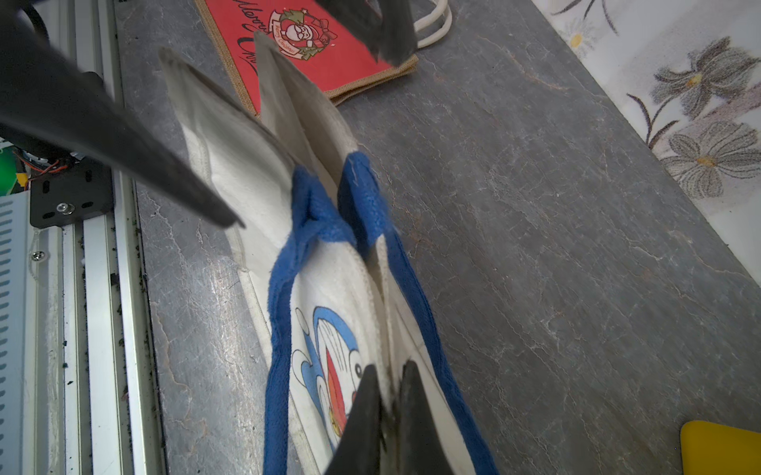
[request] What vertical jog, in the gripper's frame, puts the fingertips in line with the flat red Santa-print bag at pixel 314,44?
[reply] Up: 14.2 cm.
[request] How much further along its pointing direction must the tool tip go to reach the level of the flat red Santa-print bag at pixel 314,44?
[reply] 40.8 cm.
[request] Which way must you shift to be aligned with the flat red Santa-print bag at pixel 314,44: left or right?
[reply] Left.
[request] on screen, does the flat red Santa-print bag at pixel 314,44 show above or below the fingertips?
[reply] Above.
